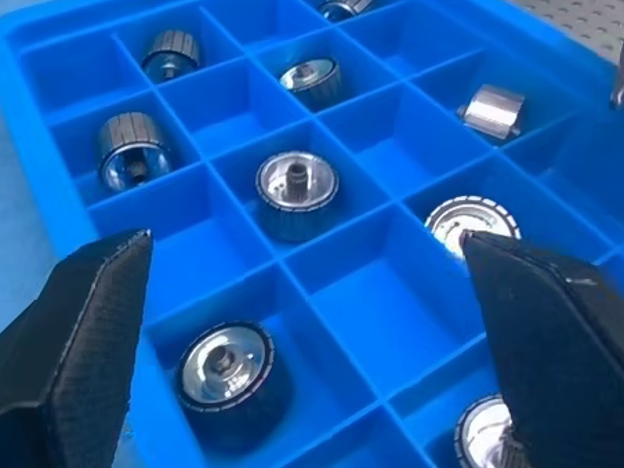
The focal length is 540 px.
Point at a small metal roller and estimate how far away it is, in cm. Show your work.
Location: (131, 147)
Edge pixels: (98, 163), (164, 134)
Span in pixels = √((164 - 98)² + (163 - 134)²) = 72 px
True span ≈ 3.2 cm
Distance from the camera = focal length × true span / span in pixels = 540 × 3.2 / 72 = 24.0 cm
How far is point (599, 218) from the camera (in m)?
0.234
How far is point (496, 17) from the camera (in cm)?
25.9
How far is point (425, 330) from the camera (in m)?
0.204
